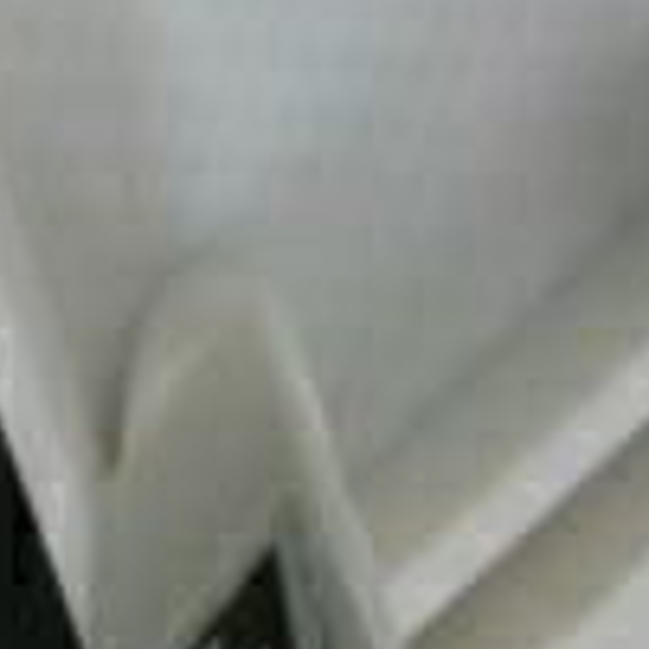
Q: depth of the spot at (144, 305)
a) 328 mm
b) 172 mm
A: b
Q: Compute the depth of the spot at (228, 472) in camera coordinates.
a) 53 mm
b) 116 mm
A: b
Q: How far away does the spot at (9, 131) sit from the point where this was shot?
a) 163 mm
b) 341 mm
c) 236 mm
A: a
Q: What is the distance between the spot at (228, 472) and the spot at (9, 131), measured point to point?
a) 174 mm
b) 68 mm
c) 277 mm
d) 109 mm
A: b
